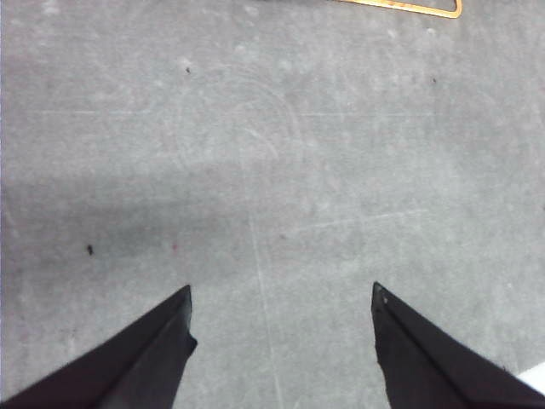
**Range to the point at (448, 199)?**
0.328 m

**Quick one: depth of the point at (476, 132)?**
0.357 m

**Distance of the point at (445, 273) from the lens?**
0.312 m

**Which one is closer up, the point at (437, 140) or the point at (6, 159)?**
the point at (6, 159)

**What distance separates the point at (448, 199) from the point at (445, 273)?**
0.062 m

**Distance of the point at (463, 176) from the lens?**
0.340 m

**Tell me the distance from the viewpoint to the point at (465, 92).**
0.360 m

